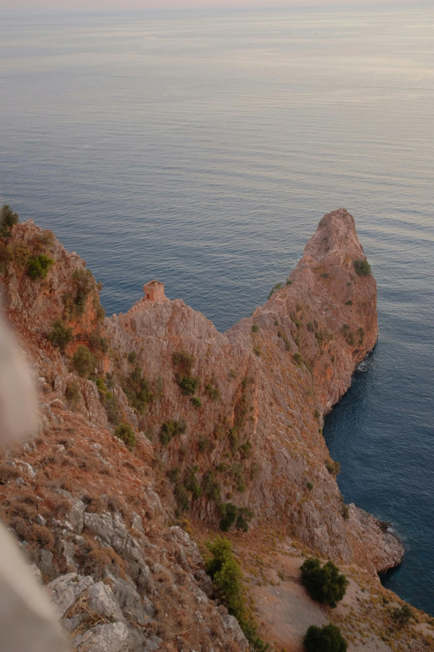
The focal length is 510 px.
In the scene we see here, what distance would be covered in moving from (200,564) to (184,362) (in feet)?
82.4

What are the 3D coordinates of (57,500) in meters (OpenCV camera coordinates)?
(-8.44, 9.26, 26.91)

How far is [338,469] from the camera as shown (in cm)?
7756

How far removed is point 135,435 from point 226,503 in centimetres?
1664

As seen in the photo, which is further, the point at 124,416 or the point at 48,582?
the point at 124,416

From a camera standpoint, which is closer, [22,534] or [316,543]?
[22,534]

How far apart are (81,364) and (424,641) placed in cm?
4617

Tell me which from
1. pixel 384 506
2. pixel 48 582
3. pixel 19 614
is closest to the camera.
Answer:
pixel 19 614

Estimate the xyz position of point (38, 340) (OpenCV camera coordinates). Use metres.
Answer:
(-14.13, 1.13, 40.34)

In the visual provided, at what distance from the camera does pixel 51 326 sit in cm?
4125

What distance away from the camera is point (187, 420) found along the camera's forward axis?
191ft

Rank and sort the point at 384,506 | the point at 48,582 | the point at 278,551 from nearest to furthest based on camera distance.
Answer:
the point at 48,582, the point at 278,551, the point at 384,506

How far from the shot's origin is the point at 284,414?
252 ft

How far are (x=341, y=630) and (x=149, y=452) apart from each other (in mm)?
26749

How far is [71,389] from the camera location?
131 ft

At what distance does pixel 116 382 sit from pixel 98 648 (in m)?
30.2

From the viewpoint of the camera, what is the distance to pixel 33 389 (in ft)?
118

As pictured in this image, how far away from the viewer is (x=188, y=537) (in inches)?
1572

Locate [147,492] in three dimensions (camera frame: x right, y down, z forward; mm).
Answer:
(-4899, 11748, 35969)

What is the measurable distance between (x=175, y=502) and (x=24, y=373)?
955 inches

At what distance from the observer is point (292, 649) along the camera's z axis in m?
45.3

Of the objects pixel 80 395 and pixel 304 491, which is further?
pixel 304 491

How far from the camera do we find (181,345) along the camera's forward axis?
2371 inches
